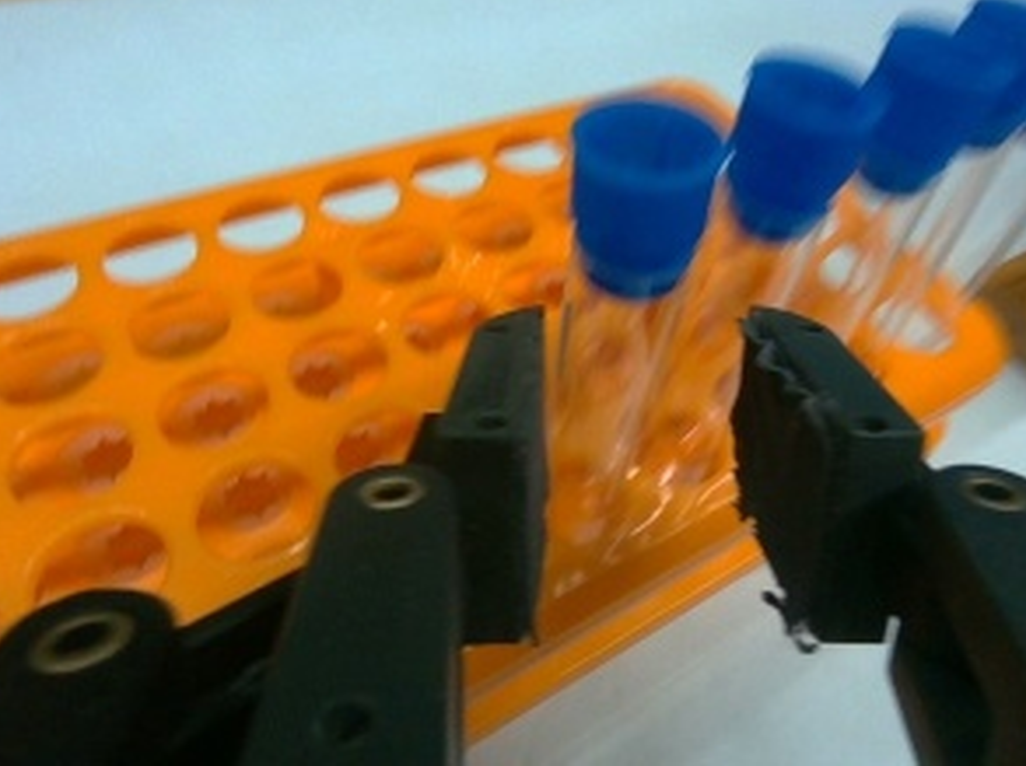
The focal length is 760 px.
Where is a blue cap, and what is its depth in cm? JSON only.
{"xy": [649, 145], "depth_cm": 7.3}
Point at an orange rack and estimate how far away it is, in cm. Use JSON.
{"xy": [124, 379], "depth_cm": 13.6}
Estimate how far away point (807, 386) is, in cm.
8.2
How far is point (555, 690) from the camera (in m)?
0.149
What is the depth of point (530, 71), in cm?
31.6
